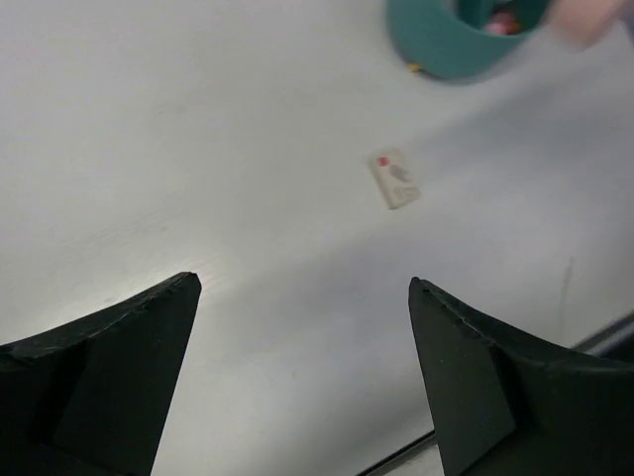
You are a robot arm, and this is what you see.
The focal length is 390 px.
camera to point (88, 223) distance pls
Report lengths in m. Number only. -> 0.342
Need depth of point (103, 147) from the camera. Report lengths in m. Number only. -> 0.352
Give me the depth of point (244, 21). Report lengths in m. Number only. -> 0.391
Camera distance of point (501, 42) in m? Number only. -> 0.339
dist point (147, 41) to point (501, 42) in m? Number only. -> 0.328
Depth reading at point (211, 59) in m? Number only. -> 0.381
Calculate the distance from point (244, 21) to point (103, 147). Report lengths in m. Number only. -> 0.187
